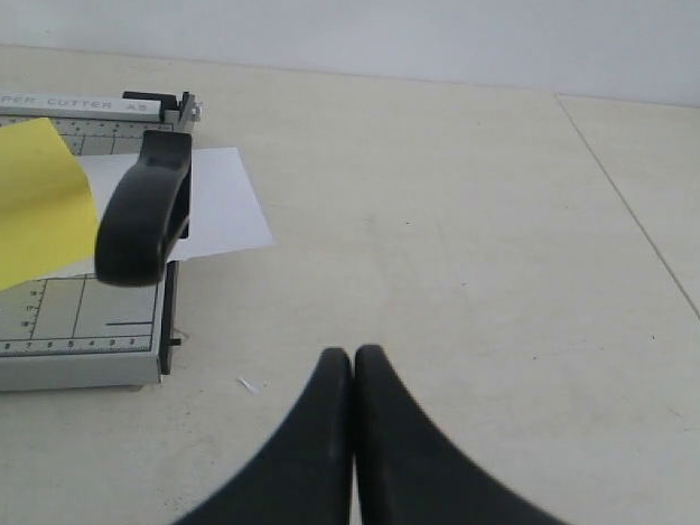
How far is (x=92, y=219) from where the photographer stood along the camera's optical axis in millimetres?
316

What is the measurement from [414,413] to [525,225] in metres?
0.436

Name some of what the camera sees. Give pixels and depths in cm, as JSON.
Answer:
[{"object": "tabletop", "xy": [633, 206], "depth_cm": 54.6}, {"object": "handle", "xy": [146, 213], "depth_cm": 16.7}]

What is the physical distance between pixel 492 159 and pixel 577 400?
10.39 inches

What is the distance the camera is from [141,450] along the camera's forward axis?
1.003 ft

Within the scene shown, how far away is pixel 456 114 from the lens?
0.601 meters

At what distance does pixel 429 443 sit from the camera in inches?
3.16

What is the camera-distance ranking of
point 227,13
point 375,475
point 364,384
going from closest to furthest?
point 375,475
point 364,384
point 227,13

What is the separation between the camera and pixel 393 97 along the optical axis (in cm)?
60.1

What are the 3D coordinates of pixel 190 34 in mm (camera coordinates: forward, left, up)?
(551, 160, 231)

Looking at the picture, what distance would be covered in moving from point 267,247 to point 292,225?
0.106ft

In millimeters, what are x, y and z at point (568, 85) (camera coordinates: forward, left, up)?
(654, -260, 211)

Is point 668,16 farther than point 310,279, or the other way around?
point 668,16

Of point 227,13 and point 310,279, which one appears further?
point 227,13

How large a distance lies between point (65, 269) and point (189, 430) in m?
0.119

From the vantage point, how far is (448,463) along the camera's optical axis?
75 mm

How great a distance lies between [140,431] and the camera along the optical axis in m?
0.312

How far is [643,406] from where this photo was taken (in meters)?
0.388
